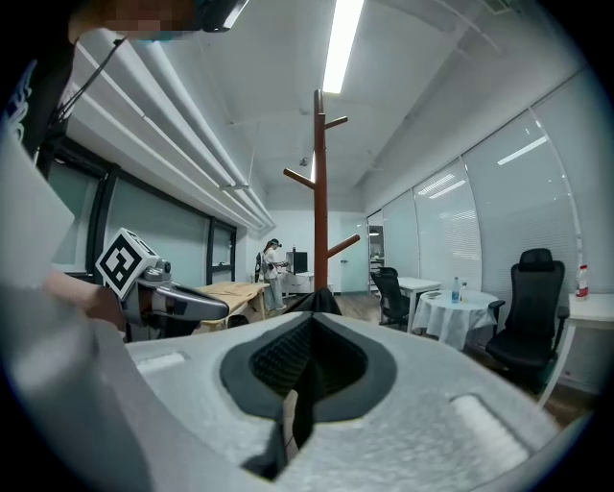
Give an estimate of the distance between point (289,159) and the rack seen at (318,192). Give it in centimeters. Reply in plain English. That's roughly 340 centimeters.
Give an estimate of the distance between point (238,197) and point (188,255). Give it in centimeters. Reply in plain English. That's roughly 119 centimeters.
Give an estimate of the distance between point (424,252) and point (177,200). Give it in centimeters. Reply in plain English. That's roughly 386 centimeters.
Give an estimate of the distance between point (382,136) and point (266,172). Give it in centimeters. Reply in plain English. That's roughly 291 centimeters.
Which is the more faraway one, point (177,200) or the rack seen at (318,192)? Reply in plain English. Point (177,200) is the farther one.
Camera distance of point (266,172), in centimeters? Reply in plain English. That's 359 centimeters.
